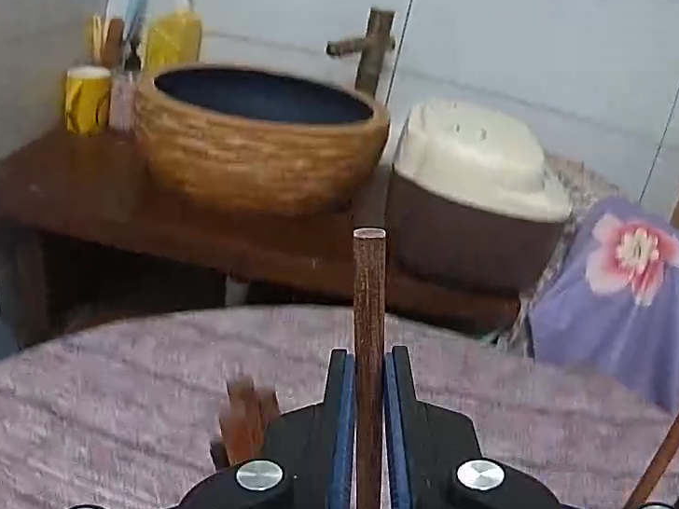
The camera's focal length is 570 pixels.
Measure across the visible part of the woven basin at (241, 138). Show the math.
True span ≈ 33.1 cm
Edges: (136, 121), (377, 161)
Span in pixels = √((377 - 136)² + (161 - 121)²) = 244 px
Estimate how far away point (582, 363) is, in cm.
68.9
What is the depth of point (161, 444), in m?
0.383
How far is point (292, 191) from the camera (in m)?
0.722
